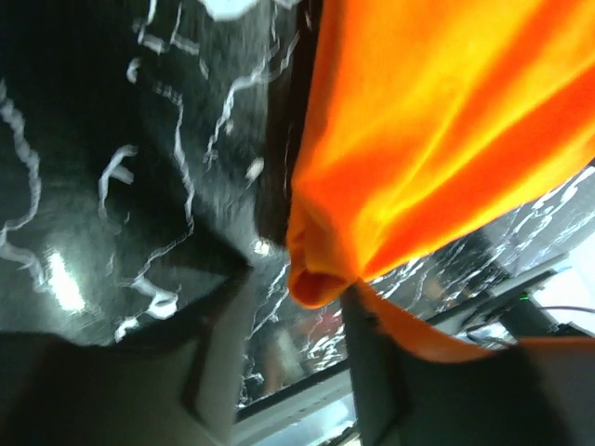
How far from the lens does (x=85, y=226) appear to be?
3.75 inches

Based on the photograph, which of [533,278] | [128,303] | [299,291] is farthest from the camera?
[533,278]

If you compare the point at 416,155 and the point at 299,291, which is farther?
the point at 299,291

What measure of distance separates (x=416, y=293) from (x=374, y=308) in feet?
0.707

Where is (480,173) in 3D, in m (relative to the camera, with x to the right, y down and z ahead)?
(0.072, -0.021, 0.143)

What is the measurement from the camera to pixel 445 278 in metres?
0.310

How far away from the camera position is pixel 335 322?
0.291 ft

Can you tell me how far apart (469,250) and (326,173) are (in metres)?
0.219

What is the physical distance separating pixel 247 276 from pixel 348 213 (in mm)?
45

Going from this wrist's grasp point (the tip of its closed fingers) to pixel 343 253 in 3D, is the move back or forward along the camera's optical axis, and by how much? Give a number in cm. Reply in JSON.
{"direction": "back", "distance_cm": 2.4}

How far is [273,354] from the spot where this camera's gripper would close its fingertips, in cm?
11.4

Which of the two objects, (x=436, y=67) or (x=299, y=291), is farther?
(x=299, y=291)

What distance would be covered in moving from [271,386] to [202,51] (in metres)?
0.277

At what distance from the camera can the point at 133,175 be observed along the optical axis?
9.1 centimetres

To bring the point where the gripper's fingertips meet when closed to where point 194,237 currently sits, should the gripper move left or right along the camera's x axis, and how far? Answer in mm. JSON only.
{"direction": "left", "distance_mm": 32}

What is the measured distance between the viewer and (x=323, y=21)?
8.4 cm

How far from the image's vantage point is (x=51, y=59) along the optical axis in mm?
66

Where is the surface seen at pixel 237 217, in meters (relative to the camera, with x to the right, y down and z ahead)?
(-0.021, -0.003, 0.123)

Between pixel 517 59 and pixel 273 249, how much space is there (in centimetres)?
10.4

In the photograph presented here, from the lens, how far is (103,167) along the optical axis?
0.086 metres

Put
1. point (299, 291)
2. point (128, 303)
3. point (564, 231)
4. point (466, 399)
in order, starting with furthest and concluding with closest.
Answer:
point (564, 231) → point (299, 291) → point (128, 303) → point (466, 399)

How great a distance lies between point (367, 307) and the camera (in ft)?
0.333

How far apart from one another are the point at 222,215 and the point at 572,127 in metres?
0.133

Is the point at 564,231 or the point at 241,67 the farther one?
the point at 564,231

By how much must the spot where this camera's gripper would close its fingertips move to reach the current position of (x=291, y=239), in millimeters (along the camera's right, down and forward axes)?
(-1, -15, -17)

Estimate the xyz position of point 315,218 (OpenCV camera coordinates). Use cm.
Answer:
(0.5, -0.2, 11.7)

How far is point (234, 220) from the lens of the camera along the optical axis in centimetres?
12.3
